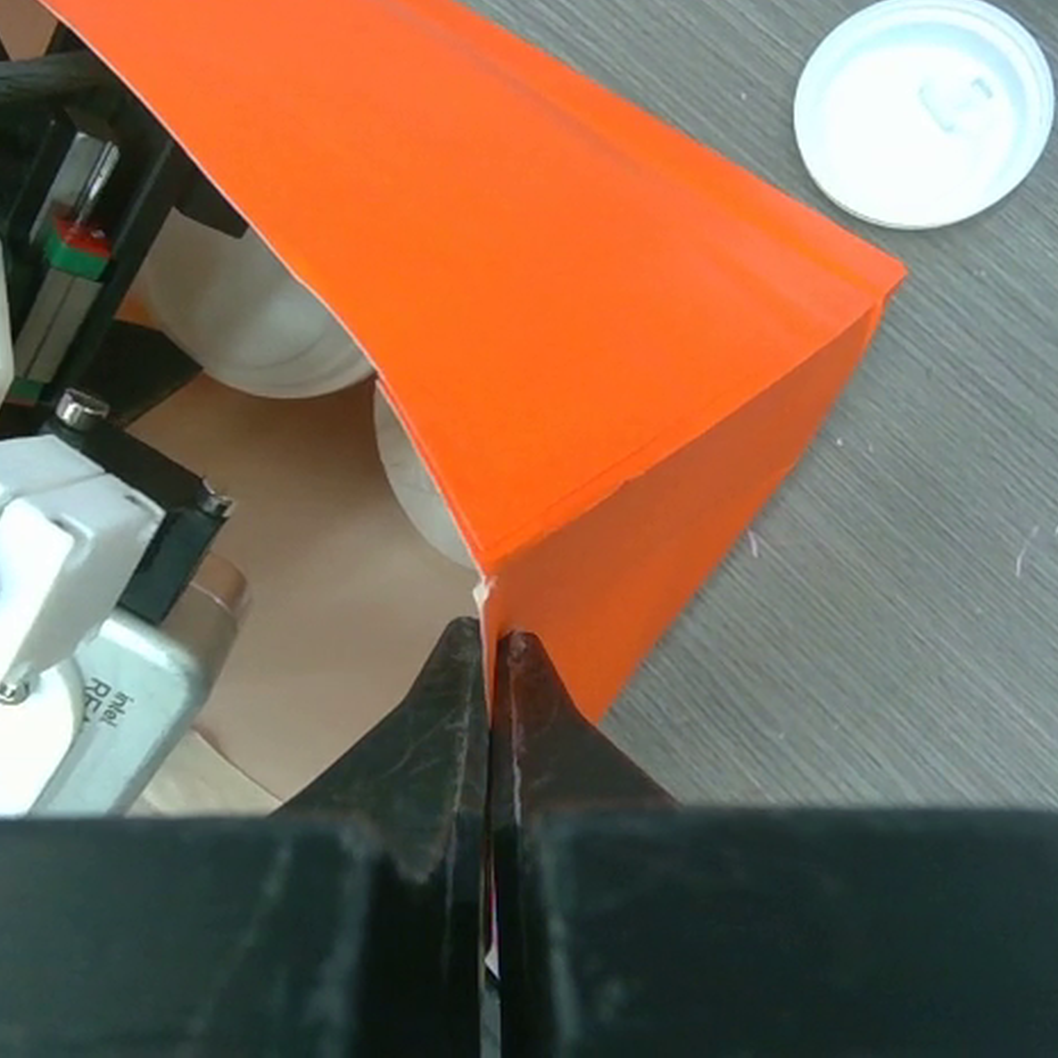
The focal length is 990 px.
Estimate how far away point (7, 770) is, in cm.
11.6
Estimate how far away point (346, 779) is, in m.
0.086
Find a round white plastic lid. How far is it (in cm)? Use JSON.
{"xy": [924, 101], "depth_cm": 37.6}
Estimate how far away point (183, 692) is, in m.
0.118
